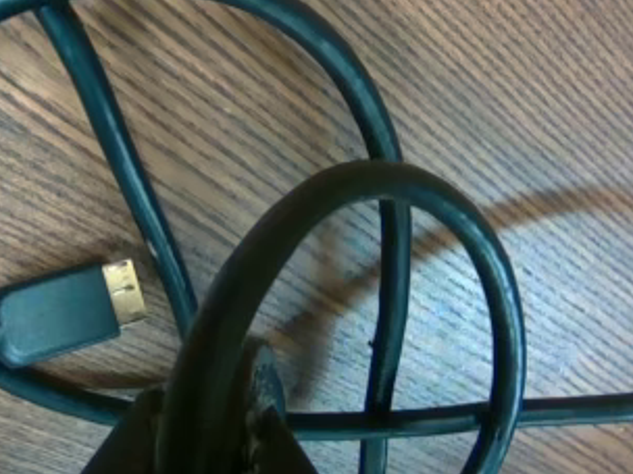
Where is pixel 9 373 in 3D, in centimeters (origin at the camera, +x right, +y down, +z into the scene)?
(-5.9, 2.6, 12.5)

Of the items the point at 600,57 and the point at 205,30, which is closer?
the point at 205,30

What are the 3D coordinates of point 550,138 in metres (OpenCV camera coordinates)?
(0.051, -0.022, 0.158)

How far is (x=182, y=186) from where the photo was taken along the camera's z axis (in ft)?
0.419

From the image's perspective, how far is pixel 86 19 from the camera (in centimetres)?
10.9

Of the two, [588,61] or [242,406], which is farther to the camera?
[588,61]

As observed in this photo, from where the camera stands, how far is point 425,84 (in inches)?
5.51

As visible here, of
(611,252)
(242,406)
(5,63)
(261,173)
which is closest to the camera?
(242,406)

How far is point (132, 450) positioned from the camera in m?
0.074

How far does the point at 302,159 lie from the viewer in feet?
0.445

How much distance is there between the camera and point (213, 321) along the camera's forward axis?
8.1cm

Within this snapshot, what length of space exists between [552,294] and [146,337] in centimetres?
10.0

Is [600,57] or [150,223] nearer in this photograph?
[150,223]

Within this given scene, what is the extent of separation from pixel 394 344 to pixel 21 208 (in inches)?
3.29

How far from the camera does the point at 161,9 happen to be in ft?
0.371

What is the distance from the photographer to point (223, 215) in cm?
13.4

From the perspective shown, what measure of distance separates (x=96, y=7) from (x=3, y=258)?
49mm

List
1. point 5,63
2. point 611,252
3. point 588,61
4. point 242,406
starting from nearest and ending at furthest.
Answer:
point 242,406 → point 5,63 → point 588,61 → point 611,252

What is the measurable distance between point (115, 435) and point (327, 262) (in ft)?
0.254

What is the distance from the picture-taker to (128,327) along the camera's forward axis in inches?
5.32

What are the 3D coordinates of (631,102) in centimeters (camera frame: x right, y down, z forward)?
(7.0, -3.1, 16.3)

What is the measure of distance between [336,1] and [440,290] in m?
0.072

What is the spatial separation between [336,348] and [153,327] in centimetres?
4.3
